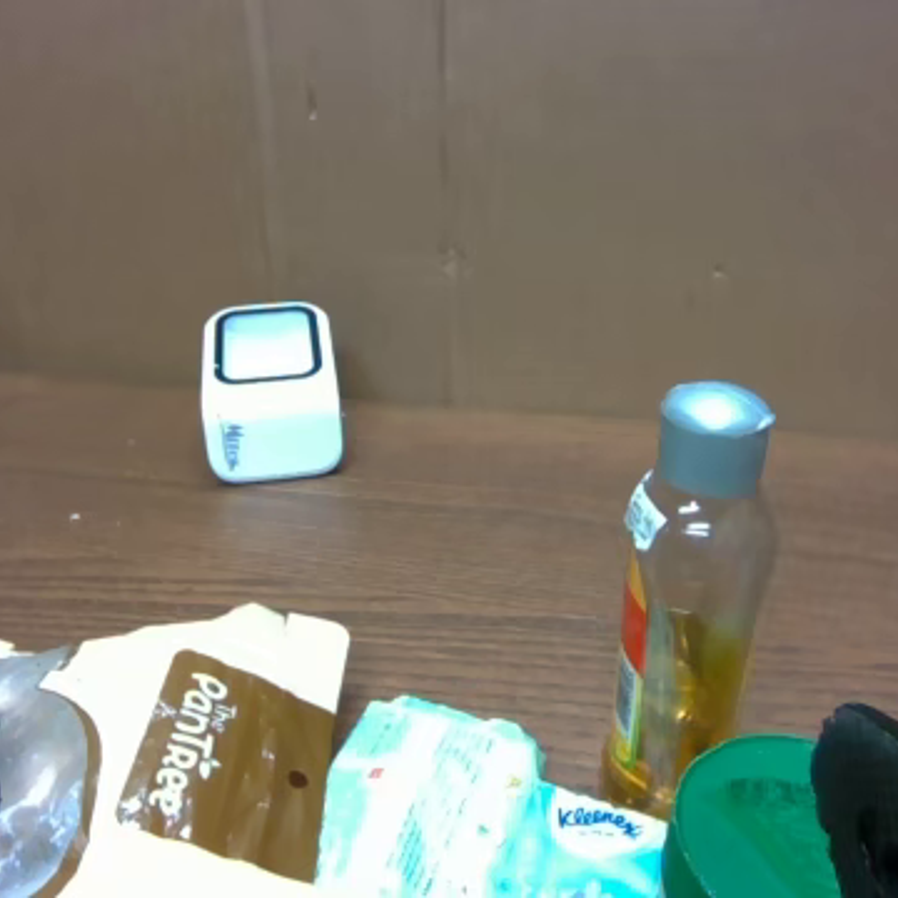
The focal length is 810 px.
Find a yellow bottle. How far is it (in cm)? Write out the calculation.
Pixel: (699, 525)
Edges: (624, 593), (755, 606)
Size in the image = √((755 - 624)² + (606 - 593)²) = 132 px
Physical size ≈ 4.0 cm
Distance from the camera = focal length · physical size / size in the image = 810 · 4.0 / 132 = 24.5 cm
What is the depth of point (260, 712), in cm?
29.4
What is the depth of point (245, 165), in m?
0.620
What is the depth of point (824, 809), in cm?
9.3
